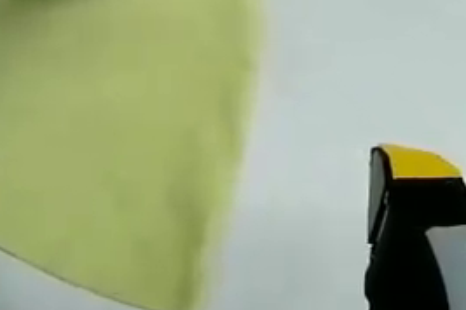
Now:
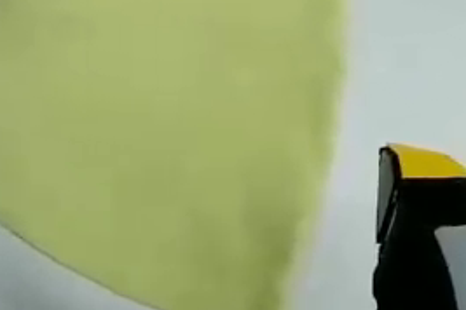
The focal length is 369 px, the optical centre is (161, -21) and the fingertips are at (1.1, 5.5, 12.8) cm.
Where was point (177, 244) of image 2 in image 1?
[107, 232]
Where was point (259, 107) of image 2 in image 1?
[173, 103]
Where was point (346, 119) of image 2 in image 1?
[257, 112]
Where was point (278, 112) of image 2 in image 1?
[191, 107]
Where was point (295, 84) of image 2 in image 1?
[207, 81]
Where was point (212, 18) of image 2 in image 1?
[132, 24]
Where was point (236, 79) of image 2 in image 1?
[153, 79]
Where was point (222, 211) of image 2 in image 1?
[144, 200]
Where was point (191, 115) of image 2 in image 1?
[113, 114]
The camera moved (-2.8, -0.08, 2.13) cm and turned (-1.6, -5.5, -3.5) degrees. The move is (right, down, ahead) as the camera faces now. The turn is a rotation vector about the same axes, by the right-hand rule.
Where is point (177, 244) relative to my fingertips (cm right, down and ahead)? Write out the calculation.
In image 1: (107, 232)
Lens distortion: too large to triangulate
Depth by eye ≈ 13.5 cm
Right of the camera ≈ 0.7 cm
Down from the camera ≈ 12.0 cm
Offset = (right, down, depth) − fingertips = (0.7, 12.0, 13.5) − (1.1, 5.5, 12.8) = (-0.4, 6.5, 0.7) cm
Would the fingertips close on that exact spot? no
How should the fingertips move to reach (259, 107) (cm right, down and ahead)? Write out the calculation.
In image 1: (173, 103)
Lens distortion: too large to triangulate
Depth by eye ≈ 17.7 cm
Right of the camera ≈ 5.0 cm
Down from the camera ≈ 6.6 cm
Offset = (right, down, depth) − fingertips = (5.0, 6.6, 17.7) − (1.1, 5.5, 12.8) = (3.9, 1.1, 4.9) cm
Would the fingertips close on that exact spot? no
